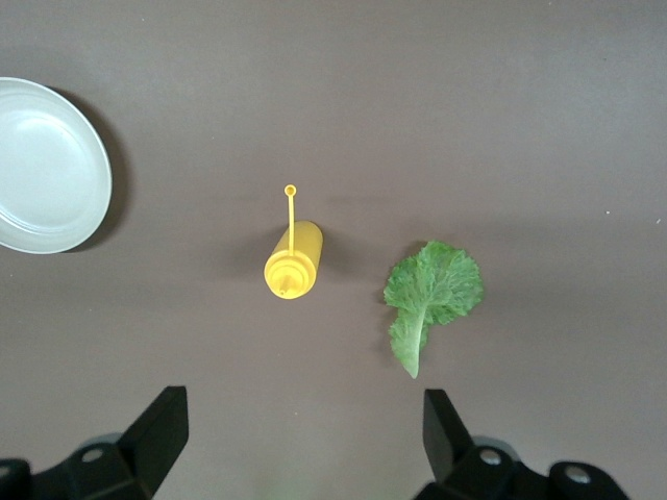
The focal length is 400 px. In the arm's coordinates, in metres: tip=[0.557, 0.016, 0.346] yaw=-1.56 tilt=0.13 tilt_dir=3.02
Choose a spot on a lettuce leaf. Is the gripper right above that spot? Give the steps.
Lettuce leaf: pixel (434, 286)
Where the gripper would land: (329, 231)
Offset right in the image: about 0.129 m
Offset up in the image: about -0.067 m
Image right, in the arm's axes = (cos(yaw), sin(yaw)) = (cos(-1.56), sin(-1.56)) = (0.011, -1.000)
Image up, in the arm's axes = (-sin(yaw), cos(yaw)) = (1.000, 0.011)
Move = offset right * image right + offset up * image up = 0.129 * (0.011, -1.000) + (-0.067) * (1.000, 0.011) = (-0.066, -0.130) m
New position = tip + move = (0.557, 0.016) + (-0.066, -0.130) = (0.491, -0.114) m
Length of the move = sqrt((-0.066)^2 + (-0.130)^2) = 0.146 m
Lined up (within 0.02 m)? 0.146 >= 0.02, so no
